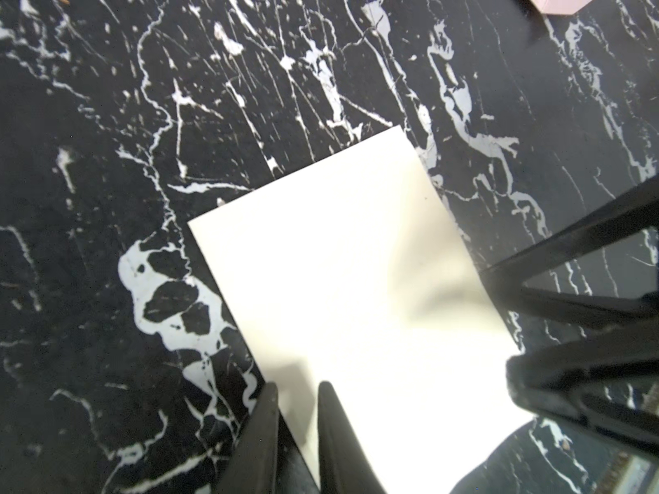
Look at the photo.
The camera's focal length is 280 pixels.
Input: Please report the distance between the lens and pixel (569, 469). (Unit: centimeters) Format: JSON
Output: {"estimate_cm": 15.4}
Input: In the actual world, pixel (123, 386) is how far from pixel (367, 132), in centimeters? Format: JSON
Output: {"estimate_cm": 12.8}
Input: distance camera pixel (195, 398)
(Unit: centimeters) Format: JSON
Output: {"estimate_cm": 8.6}
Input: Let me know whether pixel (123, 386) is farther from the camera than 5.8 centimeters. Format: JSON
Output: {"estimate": true}
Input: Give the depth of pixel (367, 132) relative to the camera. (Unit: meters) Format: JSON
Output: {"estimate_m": 0.126}
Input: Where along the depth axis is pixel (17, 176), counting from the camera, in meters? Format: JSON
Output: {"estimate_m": 0.072}
